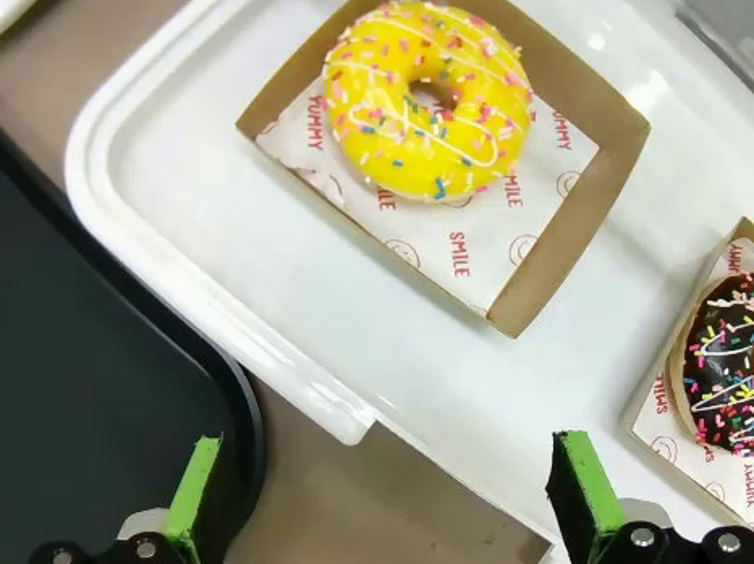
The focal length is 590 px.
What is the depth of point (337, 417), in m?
0.226
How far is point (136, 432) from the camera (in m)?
0.219
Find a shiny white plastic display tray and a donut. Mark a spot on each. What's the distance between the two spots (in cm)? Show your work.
Shiny white plastic display tray: pixel (259, 262), depth ~ 23.6 cm
Donut: pixel (427, 154), depth ~ 22.9 cm
Difference across the image ~ 8.2 cm
Depth difference = 23.6 - 22.9 = 0.7 cm
Total distance = sqrt(difference across the image**2 + depth difference**2) = sqrt(8.2**2 + 0.7**2) = 8.2 cm
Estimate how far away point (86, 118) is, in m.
0.214
